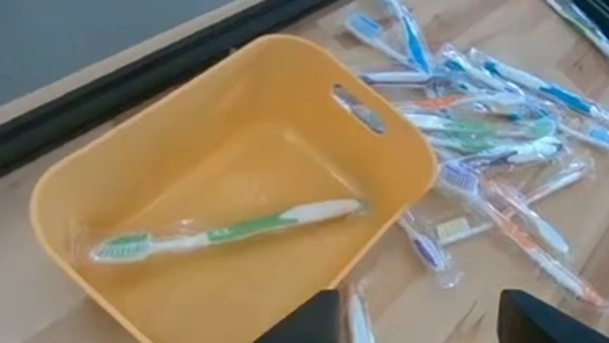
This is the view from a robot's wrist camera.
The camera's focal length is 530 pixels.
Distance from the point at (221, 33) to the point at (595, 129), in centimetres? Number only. 36.4
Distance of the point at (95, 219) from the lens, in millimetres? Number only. 320
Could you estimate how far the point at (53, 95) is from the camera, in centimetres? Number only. 38.3
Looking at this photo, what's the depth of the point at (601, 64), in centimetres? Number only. 55.8
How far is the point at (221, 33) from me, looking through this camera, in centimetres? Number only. 43.8
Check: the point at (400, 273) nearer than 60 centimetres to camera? yes
